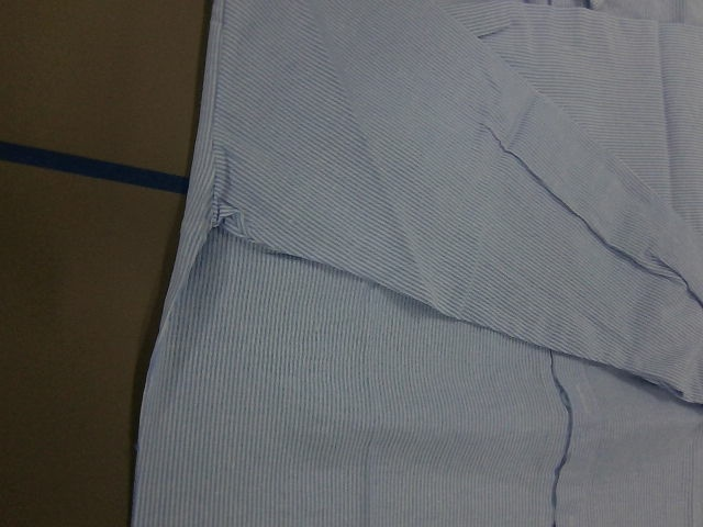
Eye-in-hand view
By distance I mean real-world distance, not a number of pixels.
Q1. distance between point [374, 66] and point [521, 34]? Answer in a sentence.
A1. I'd say 123 mm.

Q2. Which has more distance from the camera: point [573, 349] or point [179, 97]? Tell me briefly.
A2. Probably point [573, 349].

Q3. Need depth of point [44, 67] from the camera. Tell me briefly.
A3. Roughly 267 mm.

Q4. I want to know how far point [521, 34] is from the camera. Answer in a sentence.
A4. The camera is 371 mm from point [521, 34].

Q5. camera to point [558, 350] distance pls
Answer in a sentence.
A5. That's 356 mm.

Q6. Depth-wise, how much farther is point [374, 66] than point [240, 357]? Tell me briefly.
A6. 44 mm farther.

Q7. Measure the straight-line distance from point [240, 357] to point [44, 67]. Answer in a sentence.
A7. That's roughly 185 mm.

